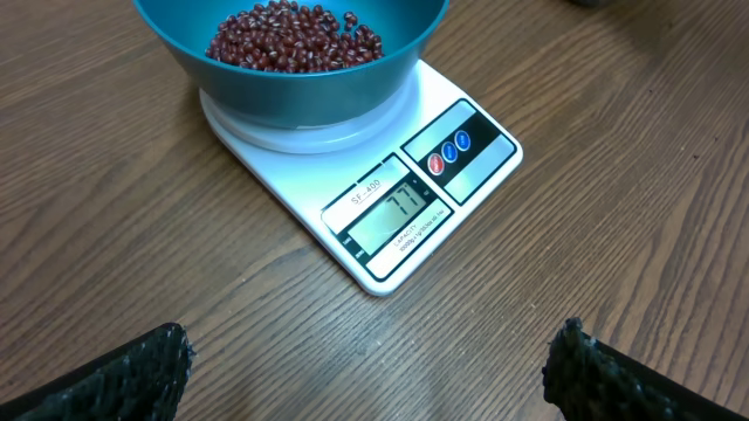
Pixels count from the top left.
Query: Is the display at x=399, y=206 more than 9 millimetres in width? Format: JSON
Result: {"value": true}
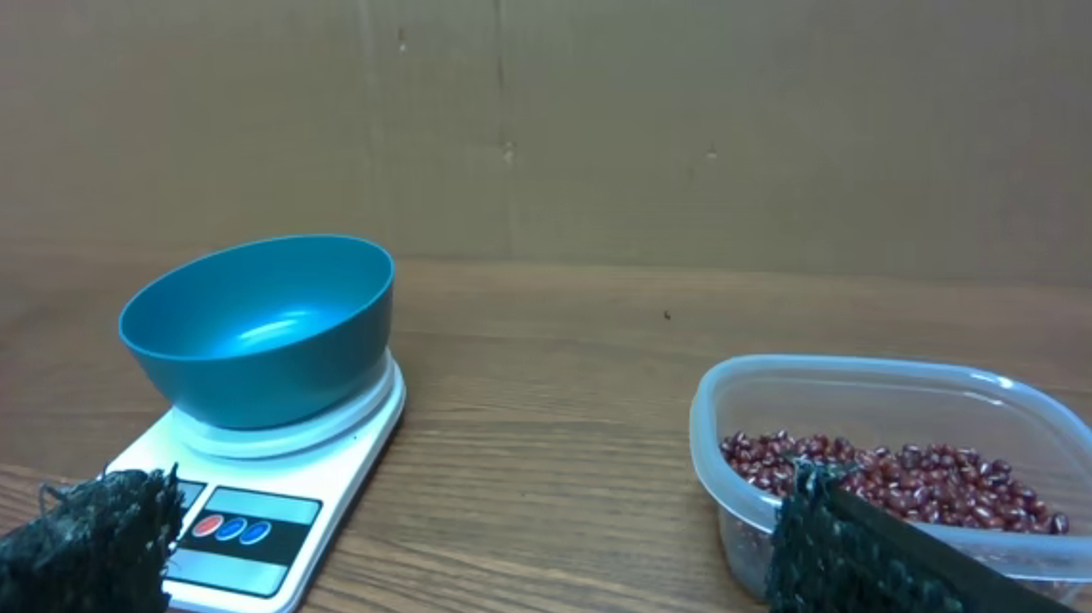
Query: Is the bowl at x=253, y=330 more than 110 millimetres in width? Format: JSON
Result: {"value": true}
